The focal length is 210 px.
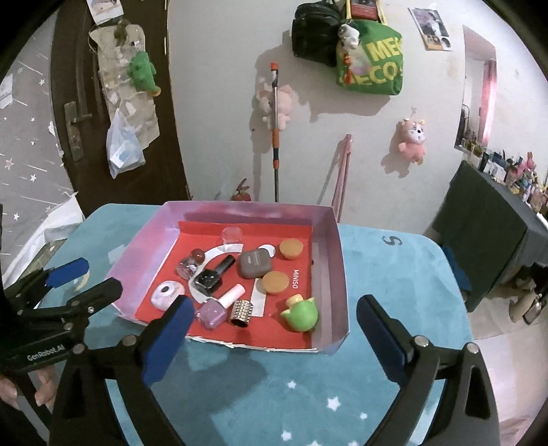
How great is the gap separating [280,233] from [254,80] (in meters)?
0.992

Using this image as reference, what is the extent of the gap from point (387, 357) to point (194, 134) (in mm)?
1426

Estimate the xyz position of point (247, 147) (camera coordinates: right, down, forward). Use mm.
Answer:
(-164, -544, 1171)

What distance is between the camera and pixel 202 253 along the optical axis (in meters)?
0.333

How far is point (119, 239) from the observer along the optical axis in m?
0.393

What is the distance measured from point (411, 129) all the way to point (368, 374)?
111.0cm

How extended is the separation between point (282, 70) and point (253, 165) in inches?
24.13

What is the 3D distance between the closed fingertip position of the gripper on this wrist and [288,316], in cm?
12.5

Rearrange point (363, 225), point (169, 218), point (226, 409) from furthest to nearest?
point (363, 225) → point (169, 218) → point (226, 409)

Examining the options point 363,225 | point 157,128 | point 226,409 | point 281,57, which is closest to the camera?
point 226,409

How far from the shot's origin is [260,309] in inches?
10.84

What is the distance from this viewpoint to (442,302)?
255 millimetres

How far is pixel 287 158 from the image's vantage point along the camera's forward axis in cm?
117.1

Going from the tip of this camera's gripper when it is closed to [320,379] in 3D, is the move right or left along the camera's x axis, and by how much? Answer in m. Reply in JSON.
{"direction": "right", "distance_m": 0.051}

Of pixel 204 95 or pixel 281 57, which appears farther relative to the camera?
pixel 204 95

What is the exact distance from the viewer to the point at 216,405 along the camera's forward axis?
0.572ft

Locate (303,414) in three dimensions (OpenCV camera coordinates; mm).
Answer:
(32, 192, 167)

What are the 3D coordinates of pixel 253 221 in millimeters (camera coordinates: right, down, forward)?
(-37, -29, 375)

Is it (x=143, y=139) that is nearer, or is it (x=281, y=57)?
(x=281, y=57)

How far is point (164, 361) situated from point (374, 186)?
51.93 inches

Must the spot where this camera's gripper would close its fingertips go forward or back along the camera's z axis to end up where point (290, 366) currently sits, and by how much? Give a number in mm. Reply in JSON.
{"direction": "forward", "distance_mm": 86}

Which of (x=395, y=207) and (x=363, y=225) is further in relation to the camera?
(x=363, y=225)

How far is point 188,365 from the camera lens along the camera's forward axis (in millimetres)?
211

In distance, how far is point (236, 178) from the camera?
1330mm

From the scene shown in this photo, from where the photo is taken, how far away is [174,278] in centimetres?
31.6

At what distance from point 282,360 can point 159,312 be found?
0.187 meters

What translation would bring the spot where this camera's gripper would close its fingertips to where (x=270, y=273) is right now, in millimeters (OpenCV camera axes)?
(-7, 16, 171)
